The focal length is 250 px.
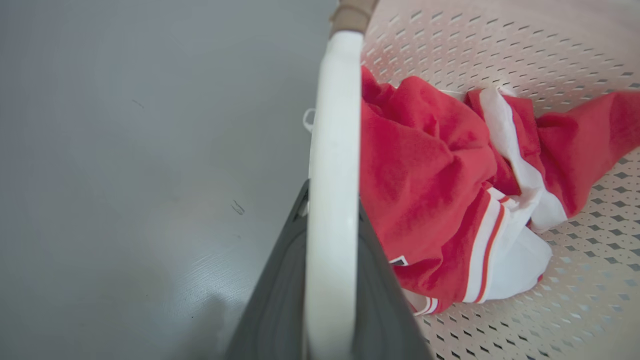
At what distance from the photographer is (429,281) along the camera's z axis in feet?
0.53
